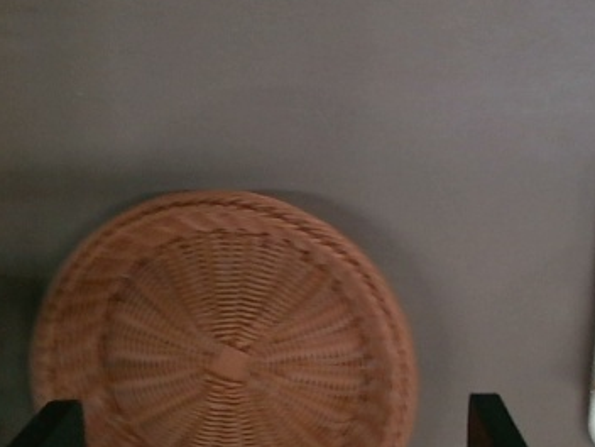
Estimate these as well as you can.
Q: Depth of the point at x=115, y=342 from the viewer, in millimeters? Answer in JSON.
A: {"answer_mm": 561}
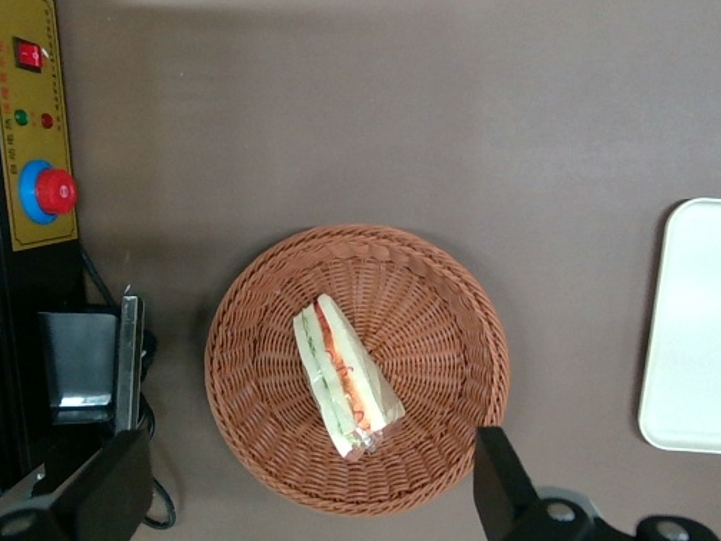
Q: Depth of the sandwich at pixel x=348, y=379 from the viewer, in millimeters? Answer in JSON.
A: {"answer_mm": 495}
